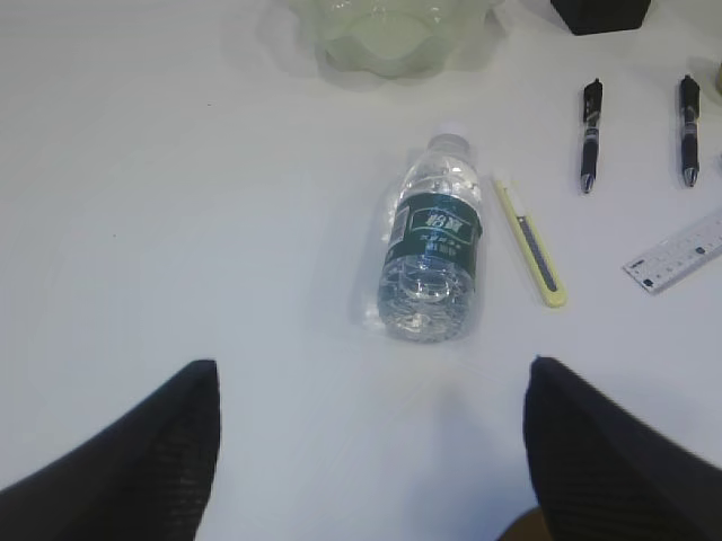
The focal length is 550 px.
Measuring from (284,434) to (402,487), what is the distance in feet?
0.248

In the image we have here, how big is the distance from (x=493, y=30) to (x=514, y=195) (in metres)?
0.246

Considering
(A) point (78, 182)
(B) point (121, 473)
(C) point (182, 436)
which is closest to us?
(B) point (121, 473)

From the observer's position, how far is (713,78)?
53.2 centimetres

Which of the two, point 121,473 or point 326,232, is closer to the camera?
point 121,473

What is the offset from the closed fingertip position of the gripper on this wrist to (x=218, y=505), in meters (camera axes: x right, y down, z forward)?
(-0.083, 0.111, 0.193)

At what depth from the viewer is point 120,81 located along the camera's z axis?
549mm

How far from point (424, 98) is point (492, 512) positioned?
0.360 metres

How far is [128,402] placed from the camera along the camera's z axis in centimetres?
35.0

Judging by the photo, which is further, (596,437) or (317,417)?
(317,417)

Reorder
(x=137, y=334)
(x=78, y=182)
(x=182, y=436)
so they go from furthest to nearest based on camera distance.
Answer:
(x=78, y=182) → (x=137, y=334) → (x=182, y=436)

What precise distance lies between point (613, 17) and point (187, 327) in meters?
0.510

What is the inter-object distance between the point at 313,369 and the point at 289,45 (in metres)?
0.367

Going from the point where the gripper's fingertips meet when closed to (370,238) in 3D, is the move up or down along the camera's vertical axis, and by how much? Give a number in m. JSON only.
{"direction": "up", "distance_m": 0.042}

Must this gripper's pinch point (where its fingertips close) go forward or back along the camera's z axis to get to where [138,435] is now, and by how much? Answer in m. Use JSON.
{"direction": "back", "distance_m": 0.035}

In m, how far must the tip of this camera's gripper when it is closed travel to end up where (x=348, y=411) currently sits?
0.233

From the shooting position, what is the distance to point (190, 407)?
3.96 inches

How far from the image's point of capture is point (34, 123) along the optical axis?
0.513 m

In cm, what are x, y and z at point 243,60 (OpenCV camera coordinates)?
(-12.0, -19.5, 56.7)

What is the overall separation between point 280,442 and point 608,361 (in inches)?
8.41

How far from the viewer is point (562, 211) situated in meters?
0.436

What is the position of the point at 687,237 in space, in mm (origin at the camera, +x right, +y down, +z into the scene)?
(243, -11, 418)

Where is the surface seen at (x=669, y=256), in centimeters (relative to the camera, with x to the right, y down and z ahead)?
(22.4, 0.4, 40.8)

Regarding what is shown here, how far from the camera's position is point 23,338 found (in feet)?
1.245

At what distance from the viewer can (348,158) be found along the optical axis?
47.8 centimetres

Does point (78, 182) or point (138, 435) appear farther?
point (78, 182)

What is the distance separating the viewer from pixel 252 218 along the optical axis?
440mm
